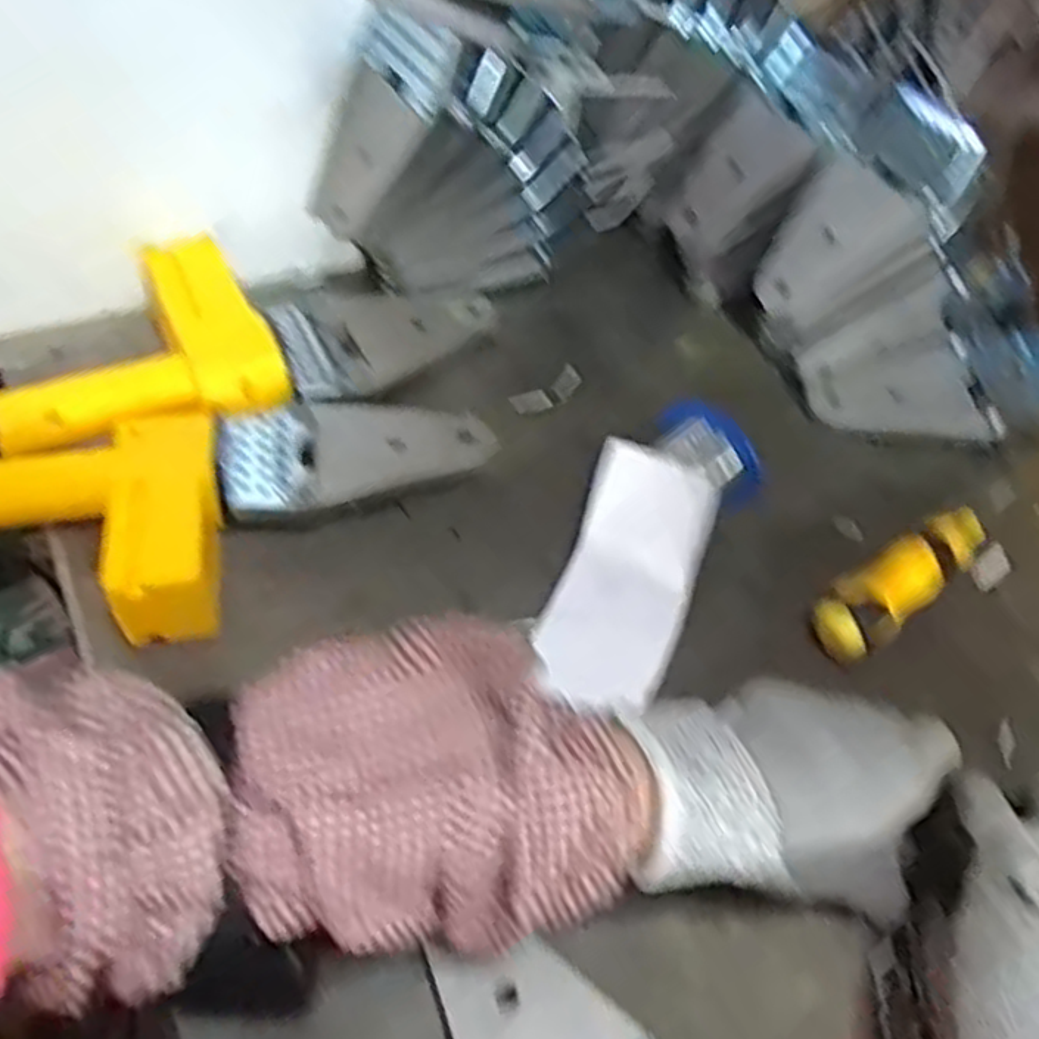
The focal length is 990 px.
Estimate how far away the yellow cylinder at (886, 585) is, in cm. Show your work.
Endpoints: (816, 642), (984, 528)
True span: about 10.3 cm
Span in pixels = sqrt((984 - 816)^2 + (642 - 528)^2) = 203 px
Depth = focal length * true span / span in pixels = 990 * 10.3 / 203 = 50.2 cm
